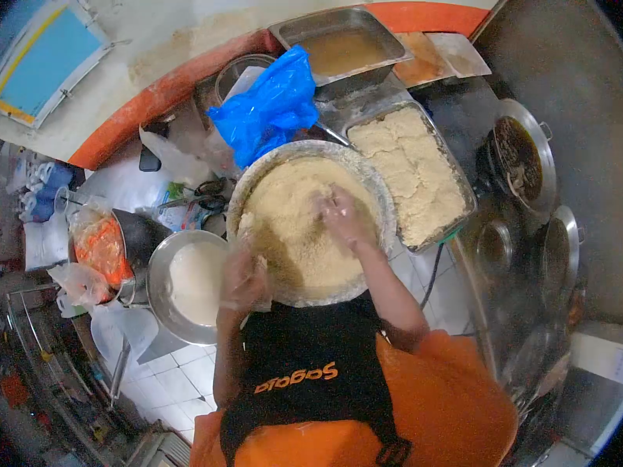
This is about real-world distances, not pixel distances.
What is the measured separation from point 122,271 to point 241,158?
374mm

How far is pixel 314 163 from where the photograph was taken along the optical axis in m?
0.514

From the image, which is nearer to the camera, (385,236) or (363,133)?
(385,236)

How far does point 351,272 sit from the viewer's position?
20.06 inches

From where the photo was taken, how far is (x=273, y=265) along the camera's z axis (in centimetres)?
49.6

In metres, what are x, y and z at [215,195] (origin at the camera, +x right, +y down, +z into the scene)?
(-0.233, -0.090, 0.544)

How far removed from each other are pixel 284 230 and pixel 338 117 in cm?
37.4

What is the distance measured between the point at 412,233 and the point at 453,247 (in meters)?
0.489

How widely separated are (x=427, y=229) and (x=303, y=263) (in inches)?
12.45

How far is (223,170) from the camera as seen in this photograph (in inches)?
20.84

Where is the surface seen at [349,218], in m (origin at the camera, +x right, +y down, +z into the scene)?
(0.067, -0.026, 0.420)

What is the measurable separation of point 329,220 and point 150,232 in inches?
19.30

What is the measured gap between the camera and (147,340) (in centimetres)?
52.2

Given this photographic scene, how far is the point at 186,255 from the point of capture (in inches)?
21.73

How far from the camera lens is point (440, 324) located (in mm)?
1530

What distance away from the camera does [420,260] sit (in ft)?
4.962

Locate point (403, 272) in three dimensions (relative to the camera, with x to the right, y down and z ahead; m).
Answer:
(0.632, 0.269, 1.552)

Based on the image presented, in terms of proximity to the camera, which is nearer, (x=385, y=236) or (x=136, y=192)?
(x=385, y=236)

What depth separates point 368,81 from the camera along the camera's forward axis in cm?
65.1

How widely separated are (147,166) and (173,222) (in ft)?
0.658
